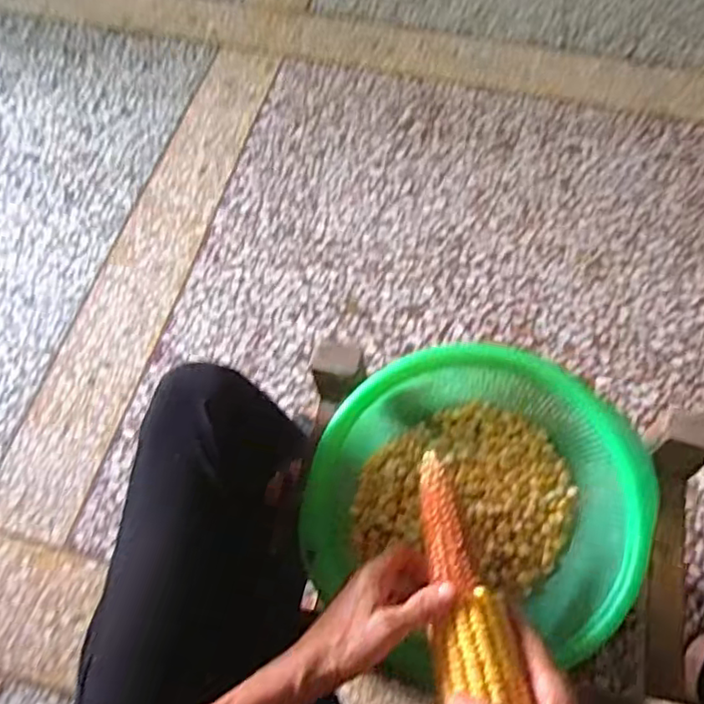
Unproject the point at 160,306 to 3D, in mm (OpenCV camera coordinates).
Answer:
(-319, -79, 1084)

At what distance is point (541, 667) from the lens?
1.432 ft

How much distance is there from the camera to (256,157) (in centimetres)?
123.3

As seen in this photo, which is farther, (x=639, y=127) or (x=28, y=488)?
(x=639, y=127)

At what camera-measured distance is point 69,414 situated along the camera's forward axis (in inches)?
39.80

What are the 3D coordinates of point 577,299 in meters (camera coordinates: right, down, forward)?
(0.376, -0.089, 1.058)

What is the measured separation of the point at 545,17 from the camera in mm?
1384

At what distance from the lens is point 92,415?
100.9 cm

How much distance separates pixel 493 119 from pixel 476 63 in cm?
16.0

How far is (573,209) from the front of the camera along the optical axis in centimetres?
114.3

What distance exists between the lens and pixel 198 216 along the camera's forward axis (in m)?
1.164

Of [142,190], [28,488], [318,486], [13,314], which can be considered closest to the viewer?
[318,486]

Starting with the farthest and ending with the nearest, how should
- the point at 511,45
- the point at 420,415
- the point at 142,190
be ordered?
1. the point at 511,45
2. the point at 142,190
3. the point at 420,415

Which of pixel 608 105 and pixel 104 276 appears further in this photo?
pixel 608 105

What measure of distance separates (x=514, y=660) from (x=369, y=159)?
971 mm

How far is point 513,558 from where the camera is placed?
57.6cm

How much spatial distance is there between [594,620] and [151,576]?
0.335 metres

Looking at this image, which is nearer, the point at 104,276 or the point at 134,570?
the point at 134,570

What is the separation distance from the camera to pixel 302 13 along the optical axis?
1423 mm

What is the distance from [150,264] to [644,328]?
0.837 meters

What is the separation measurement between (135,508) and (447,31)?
1.265m

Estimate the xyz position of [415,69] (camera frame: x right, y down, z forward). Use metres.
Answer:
(0.133, -0.590, 1.317)

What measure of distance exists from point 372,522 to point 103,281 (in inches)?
29.30
